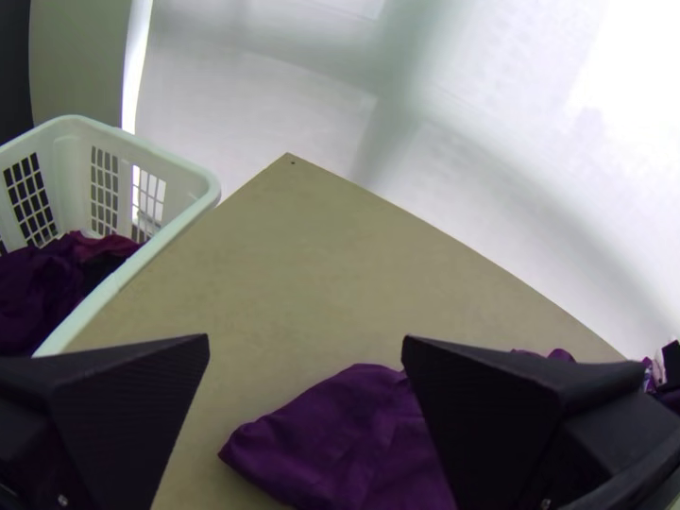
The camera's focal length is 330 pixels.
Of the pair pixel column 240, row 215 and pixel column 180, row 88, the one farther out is pixel column 180, row 88.
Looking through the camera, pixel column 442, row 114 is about 48.3 cm away.
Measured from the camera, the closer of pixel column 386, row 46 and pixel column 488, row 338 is pixel column 488, row 338.
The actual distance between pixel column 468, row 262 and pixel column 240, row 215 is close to 34.2 cm.
